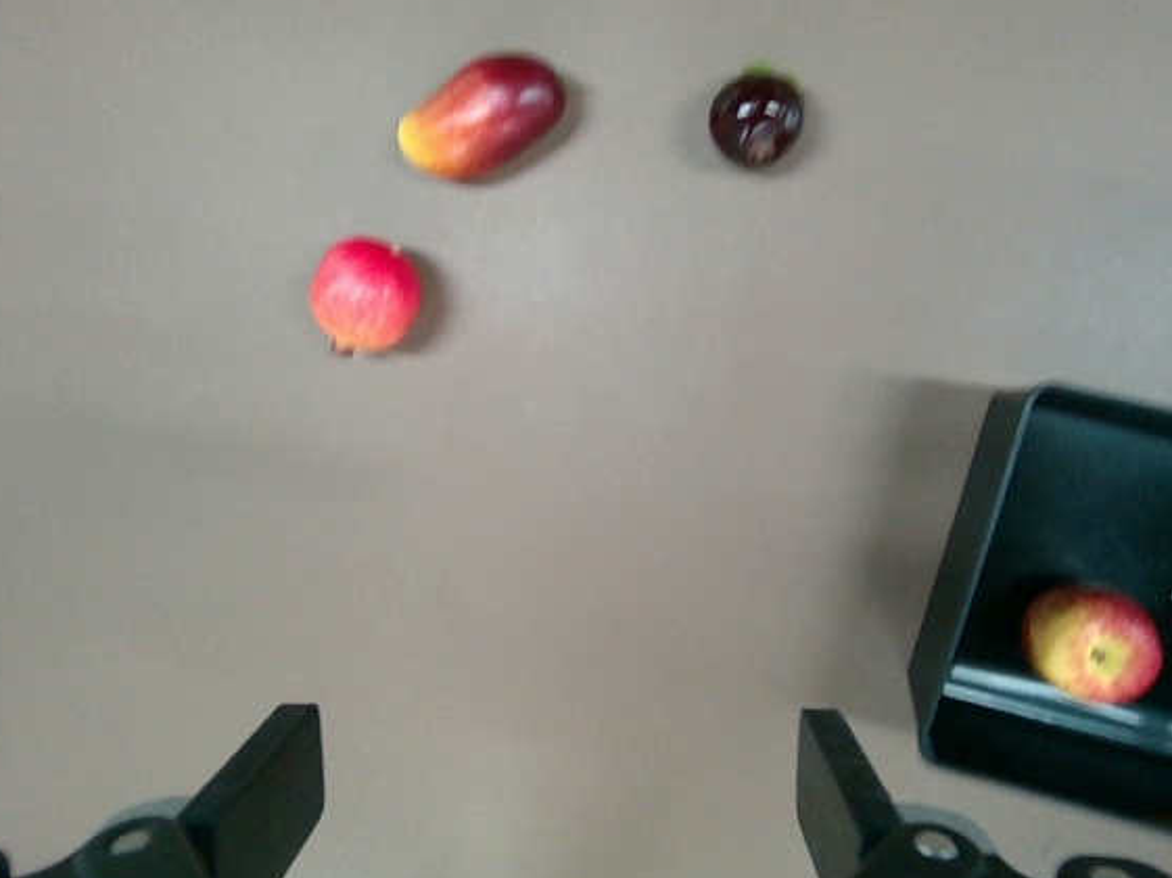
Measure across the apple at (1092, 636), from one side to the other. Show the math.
Real span ≈ 7.1 cm
Edges: (1086, 698), (1098, 586)
Apparent span = sqrt((1098 - 1086)^2 + (698 - 586)^2) = 113 px
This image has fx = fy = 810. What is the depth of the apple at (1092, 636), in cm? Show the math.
Distance = focal length * real span / apparent span = 810 * 7.1 / 113 = 50.9 cm
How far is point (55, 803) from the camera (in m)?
0.75
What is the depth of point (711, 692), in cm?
61.4
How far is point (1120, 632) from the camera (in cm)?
49.6
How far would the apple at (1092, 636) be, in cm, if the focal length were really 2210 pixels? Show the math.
Distance = focal length * real span / apparent span = 2210 * 7.1 / 113 = 138.9 cm
